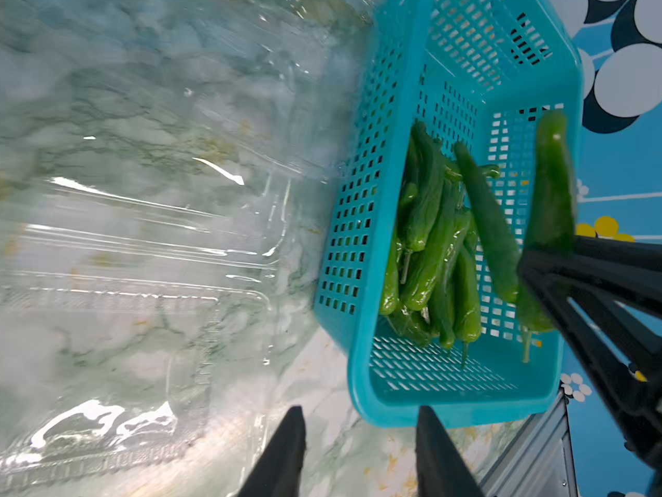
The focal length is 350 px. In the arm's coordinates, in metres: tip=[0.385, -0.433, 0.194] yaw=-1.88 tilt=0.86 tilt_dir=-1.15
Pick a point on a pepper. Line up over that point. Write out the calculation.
Pepper: pixel (421, 219)
Spot straight below the gripper: (181, 326)
Offset right in the image ≈ 0.149 m
Offset up in the image ≈ 0.068 m
Image right, in the arm's axes = (cos(yaw), sin(yaw)) = (cos(-1.88), sin(-1.88)) = (-0.304, -0.953)
Image up, in the arm's axes = (-sin(yaw), cos(yaw)) = (0.953, -0.304)
Move = offset right * image right + offset up * image up = 0.149 * (-0.304, -0.953) + 0.068 * (0.953, -0.304) = (0.020, -0.163) m
Target = tip + move = (0.385, -0.433) + (0.020, -0.163) = (0.405, -0.596) m
Distance to move = sqrt(0.020^2 + (-0.163)^2) = 0.164 m
Already lined up (within 0.02 m)? 0.164 >= 0.02, so no
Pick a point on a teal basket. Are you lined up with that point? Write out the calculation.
Teal basket: pixel (473, 64)
Spot straight below the gripper: (181, 326)
Offset right in the image ≈ 0.290 m
Offset up in the image ≈ 0.243 m
Image right, in the arm's axes = (cos(yaw), sin(yaw)) = (cos(-1.88), sin(-1.88)) = (-0.304, -0.953)
Image up, in the arm's axes = (-sin(yaw), cos(yaw)) = (0.953, -0.304)
Move = offset right * image right + offset up * image up = 0.290 * (-0.304, -0.953) + 0.243 * (0.953, -0.304) = (0.143, -0.350) m
Target = tip + move = (0.385, -0.433) + (0.143, -0.350) = (0.528, -0.783) m
Distance to move = sqrt(0.143^2 + (-0.350)^2) = 0.378 m
Lined up (within 0.02 m)? 0.378 >= 0.02, so no
